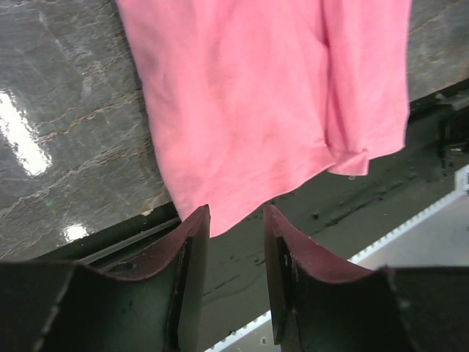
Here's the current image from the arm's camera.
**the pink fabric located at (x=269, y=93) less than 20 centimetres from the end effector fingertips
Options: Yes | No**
Yes

